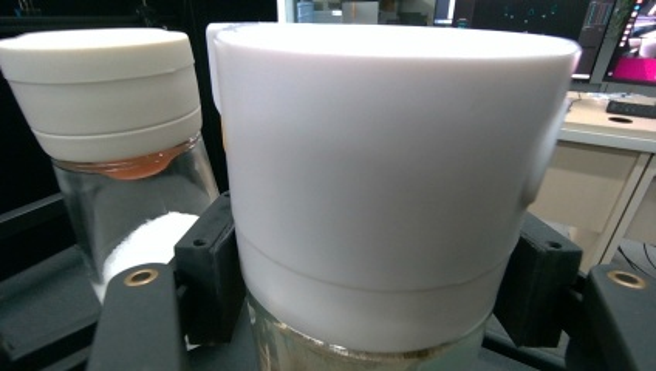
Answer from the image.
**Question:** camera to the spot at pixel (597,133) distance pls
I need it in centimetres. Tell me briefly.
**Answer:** The spot at pixel (597,133) has a depth from the camera of 126.7 cm.

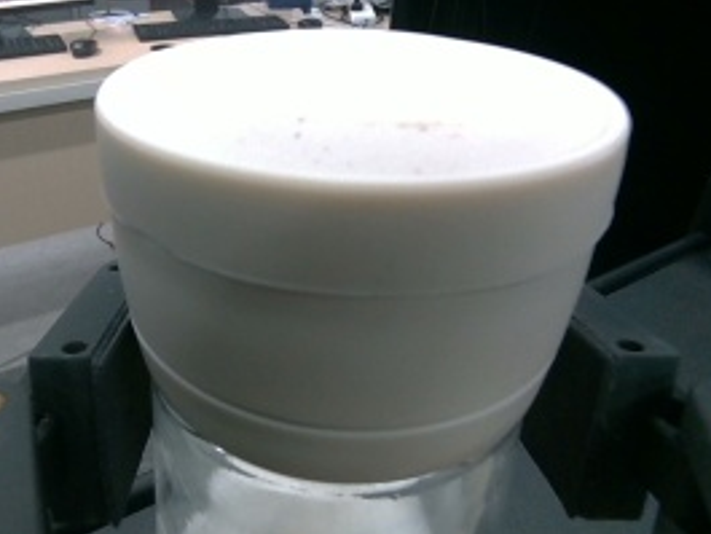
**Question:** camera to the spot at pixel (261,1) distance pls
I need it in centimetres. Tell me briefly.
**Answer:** The spot at pixel (261,1) has a depth from the camera of 191.9 cm.

